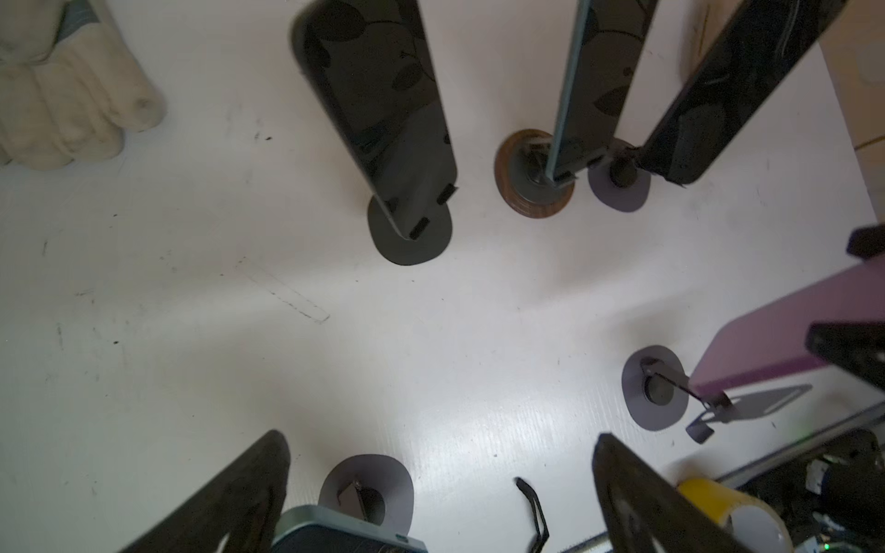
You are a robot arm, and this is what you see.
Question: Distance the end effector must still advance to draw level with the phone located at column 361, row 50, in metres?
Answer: around 0.110 m

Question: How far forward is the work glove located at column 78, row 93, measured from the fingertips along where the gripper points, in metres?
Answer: around 0.226 m

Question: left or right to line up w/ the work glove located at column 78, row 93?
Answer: left

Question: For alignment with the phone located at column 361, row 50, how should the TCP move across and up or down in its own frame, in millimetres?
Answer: left: 37 mm, up: 111 mm

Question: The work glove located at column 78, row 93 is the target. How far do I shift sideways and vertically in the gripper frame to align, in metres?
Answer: left: 0.296 m, up: 0.099 m

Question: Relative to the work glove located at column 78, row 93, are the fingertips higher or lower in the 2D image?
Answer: lower

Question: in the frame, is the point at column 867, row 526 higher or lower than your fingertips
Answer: lower

